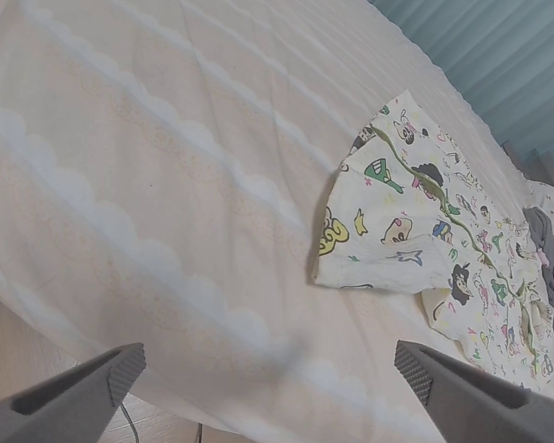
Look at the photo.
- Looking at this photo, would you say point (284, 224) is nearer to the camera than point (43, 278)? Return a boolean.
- False
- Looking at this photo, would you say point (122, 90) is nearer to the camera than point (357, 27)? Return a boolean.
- True
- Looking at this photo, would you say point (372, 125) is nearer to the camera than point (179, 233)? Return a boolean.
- False
